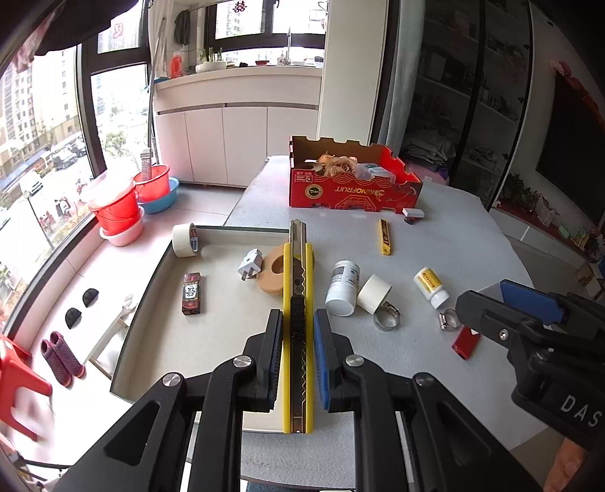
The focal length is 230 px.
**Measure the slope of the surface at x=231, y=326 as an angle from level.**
2 deg

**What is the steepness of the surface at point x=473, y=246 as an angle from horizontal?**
0 deg

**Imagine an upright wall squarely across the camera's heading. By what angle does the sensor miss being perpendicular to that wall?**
48 deg

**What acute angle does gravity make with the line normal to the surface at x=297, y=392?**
30 deg

